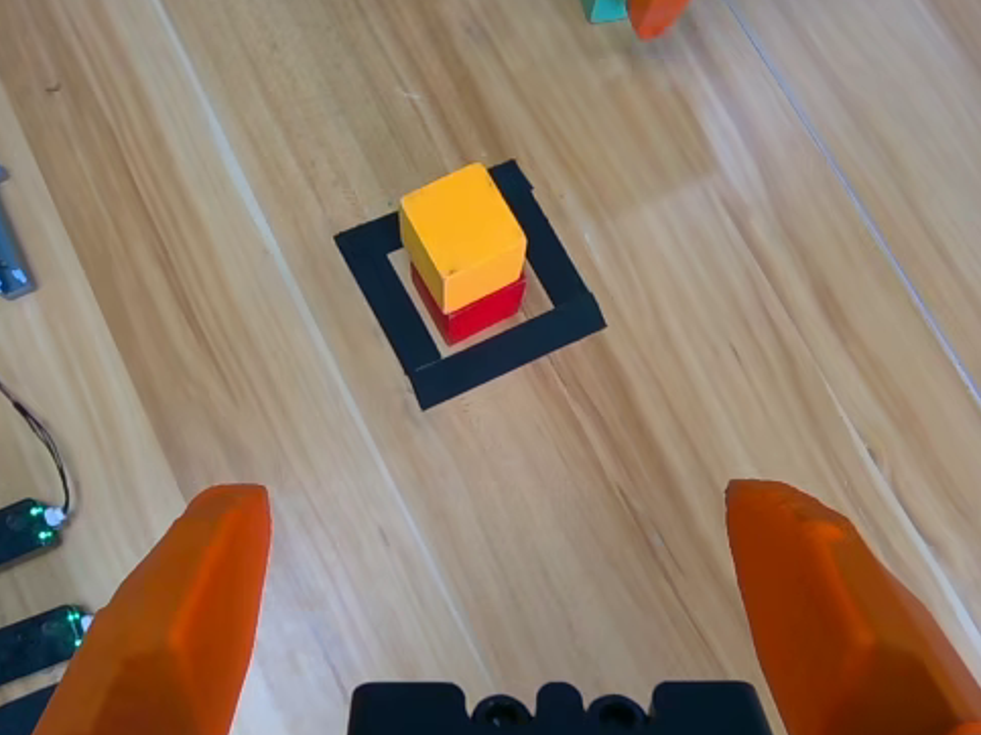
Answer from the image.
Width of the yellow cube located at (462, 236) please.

Roughly 0.045 m.

